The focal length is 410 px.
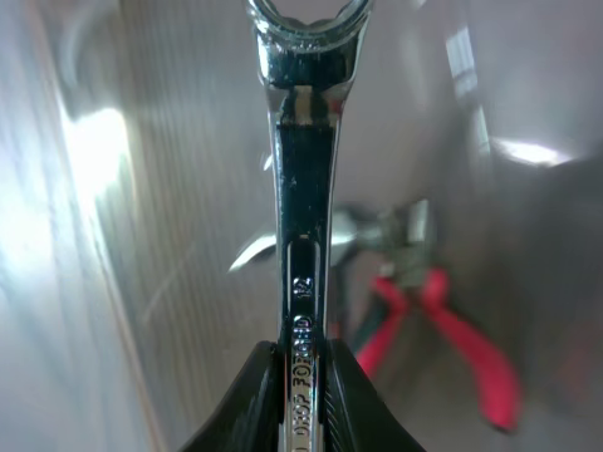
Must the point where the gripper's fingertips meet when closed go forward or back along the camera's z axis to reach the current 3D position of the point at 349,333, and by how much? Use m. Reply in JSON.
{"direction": "forward", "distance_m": 0.090}

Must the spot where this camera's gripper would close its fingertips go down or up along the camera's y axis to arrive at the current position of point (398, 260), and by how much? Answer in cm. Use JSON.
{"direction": "up", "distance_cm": 1.9}

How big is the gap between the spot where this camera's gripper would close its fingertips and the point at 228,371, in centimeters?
9.9

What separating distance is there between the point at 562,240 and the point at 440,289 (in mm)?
60

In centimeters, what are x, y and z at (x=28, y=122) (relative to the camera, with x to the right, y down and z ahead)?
(-11.4, -4.3, 16.5)

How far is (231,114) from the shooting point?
0.555 feet

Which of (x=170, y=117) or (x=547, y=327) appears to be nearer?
(x=170, y=117)

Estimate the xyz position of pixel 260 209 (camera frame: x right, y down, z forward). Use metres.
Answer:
(-0.018, -0.007, 0.175)

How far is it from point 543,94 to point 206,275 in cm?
16.6

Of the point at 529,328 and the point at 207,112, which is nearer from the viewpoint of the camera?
the point at 207,112

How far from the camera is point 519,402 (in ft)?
0.638

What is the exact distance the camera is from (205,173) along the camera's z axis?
17.2 centimetres

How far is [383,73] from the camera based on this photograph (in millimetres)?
172

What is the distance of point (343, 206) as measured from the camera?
177mm

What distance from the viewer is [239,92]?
0.168m

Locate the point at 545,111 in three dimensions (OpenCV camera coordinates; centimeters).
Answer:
(10.6, -5.0, 17.8)

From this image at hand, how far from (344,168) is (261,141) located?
0.122ft

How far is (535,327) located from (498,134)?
90 millimetres

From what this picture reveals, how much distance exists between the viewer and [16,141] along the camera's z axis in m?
0.166

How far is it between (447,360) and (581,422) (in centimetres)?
7.5

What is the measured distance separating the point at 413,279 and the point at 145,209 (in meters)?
0.122

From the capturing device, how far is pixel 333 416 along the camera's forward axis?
68 mm

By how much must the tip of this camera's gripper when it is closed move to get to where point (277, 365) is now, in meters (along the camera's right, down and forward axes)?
(-0.003, -0.005, -0.010)

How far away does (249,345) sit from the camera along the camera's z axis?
0.183 metres
